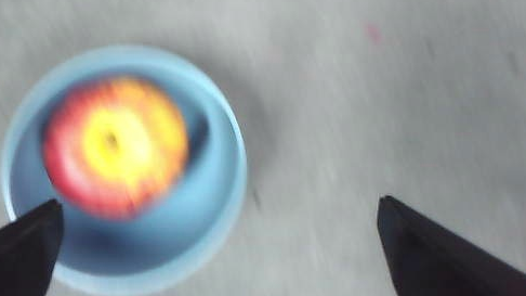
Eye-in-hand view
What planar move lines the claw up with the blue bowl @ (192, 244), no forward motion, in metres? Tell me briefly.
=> Correction is 0.015 metres left and 0.086 metres down.
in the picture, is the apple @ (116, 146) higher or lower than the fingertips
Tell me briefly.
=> In the picture, the apple @ (116, 146) appears higher than the fingertips.
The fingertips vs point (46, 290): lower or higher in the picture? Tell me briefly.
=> In the picture, the fingertips appear higher than point (46, 290).
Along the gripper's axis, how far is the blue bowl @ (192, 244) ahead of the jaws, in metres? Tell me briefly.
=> Looks like 0.098 metres.
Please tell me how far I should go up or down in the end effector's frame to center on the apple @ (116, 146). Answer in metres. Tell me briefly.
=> Move 0.036 metres down.
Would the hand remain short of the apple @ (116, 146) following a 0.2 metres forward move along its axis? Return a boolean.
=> False
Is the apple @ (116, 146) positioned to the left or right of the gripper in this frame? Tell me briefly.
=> For the apple @ (116, 146), it's left.
